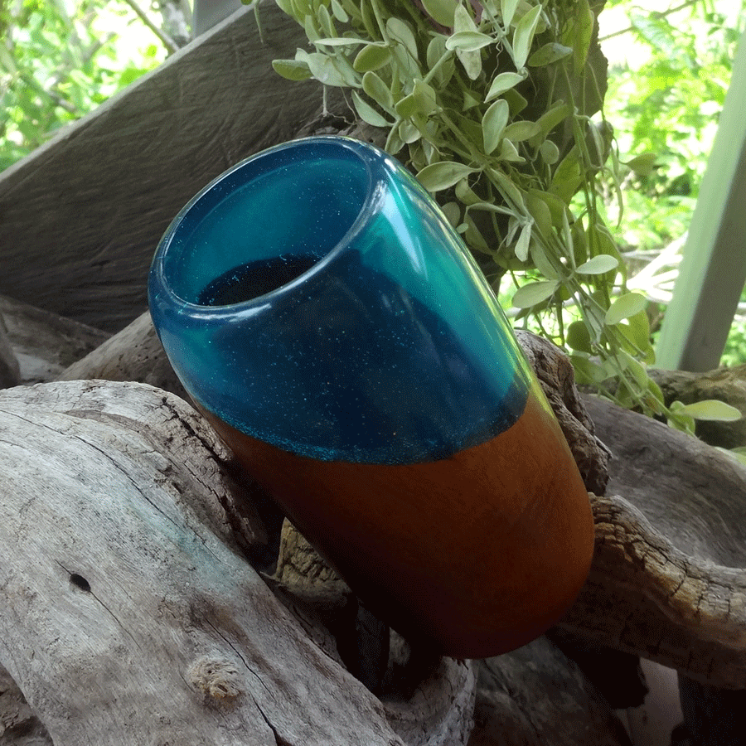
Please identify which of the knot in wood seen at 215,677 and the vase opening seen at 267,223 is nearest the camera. The knot in wood.
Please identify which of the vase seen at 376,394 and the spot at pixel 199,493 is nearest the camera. The vase seen at 376,394.
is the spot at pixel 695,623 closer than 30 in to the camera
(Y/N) Y.
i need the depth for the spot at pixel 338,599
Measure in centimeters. 47.3 cm.
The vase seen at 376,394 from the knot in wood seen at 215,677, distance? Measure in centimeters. 10.6 cm.
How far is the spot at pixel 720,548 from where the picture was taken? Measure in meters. 0.564 m.
